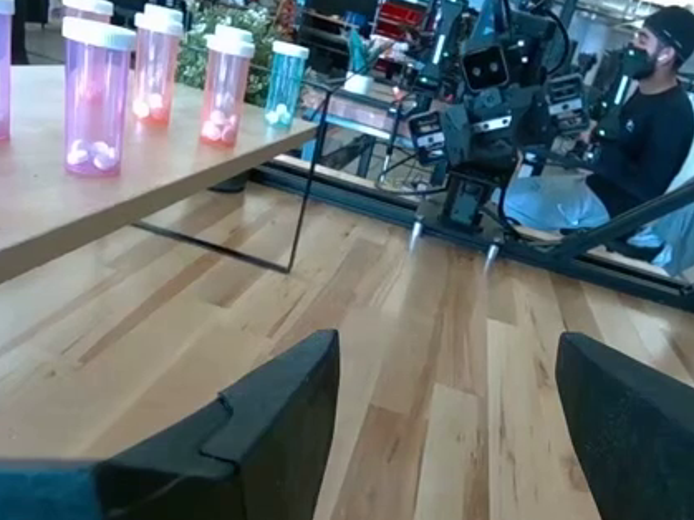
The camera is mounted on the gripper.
Prompt: Along the viewing direction, how far away is the spot at pixel 310,318 in mm? A rough figure will do.
Response: The camera is separated from the spot at pixel 310,318 by 463mm.

Prompt: Quick one: depth of the spot at pixel 2,447 in mm? A rough figure will do.
Response: Along the camera's viewing axis, the spot at pixel 2,447 is 291mm out.

Prompt: What's the depth to the spot at pixel 426,365 in mm? A rough figure will do.
Response: The spot at pixel 426,365 has a depth from the camera of 434mm.

Prompt: The spot at pixel 378,197 further away than the spot at pixel 249,411? Write 1 for yes and 0 for no.
Response: 1

